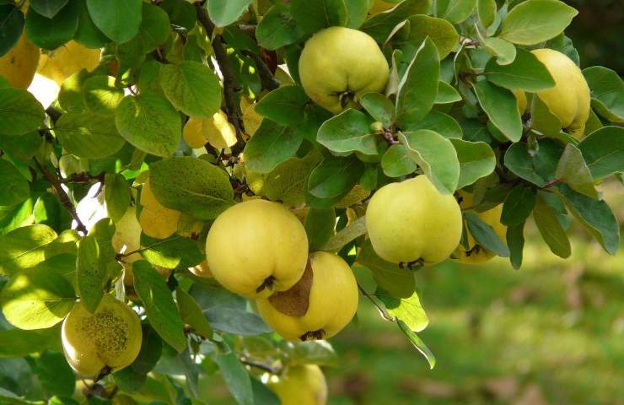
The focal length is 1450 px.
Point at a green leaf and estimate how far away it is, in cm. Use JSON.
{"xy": [158, 305], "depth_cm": 116.9}
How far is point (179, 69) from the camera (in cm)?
112.7
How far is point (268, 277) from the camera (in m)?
1.072
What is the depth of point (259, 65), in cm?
121.6
